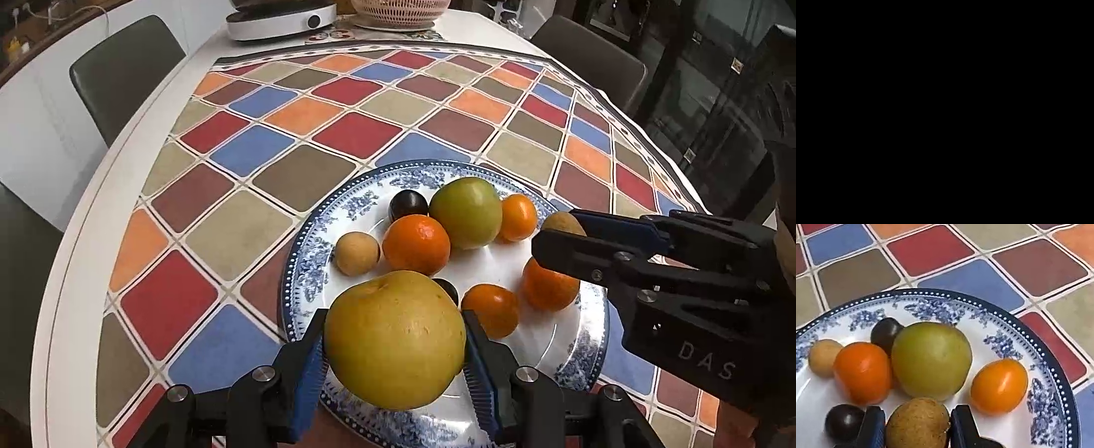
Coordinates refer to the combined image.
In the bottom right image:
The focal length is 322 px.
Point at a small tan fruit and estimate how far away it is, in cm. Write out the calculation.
Position in the image: (825, 356)
Endpoints: (817, 375), (829, 339)
Size in the image = √((829 − 817)² + (375 − 339)²) = 38 px
True size ≈ 2.6 cm
Distance from the camera = focal length × true size / size in the image = 322 × 2.6 / 38 = 22.0 cm
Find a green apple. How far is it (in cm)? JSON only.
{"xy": [931, 359], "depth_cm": 17.4}
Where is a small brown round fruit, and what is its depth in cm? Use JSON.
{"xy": [918, 432], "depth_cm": 10.9}
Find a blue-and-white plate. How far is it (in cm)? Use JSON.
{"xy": [1048, 413], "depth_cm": 17.3}
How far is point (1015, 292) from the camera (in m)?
0.255
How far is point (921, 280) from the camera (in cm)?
27.8
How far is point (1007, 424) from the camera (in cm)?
18.1
